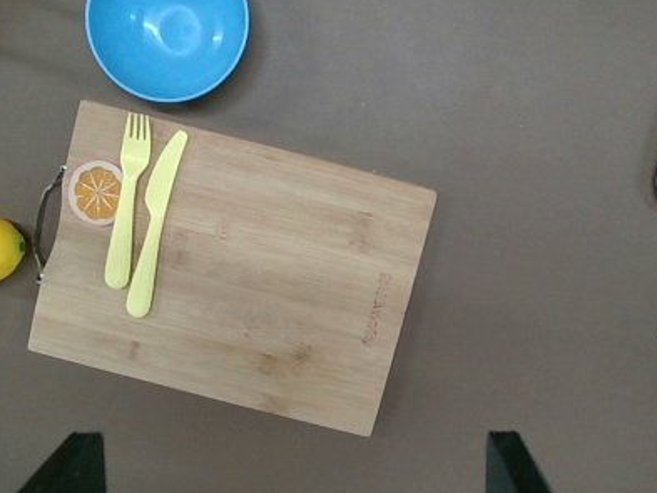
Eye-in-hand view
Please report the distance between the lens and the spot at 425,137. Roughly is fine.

~58 centimeters

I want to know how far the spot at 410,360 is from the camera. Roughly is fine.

~61 centimeters

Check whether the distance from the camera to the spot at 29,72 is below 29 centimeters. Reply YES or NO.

NO

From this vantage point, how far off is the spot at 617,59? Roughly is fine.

~57 centimeters

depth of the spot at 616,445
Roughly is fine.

~62 centimeters

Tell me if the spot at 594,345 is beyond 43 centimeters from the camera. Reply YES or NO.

YES

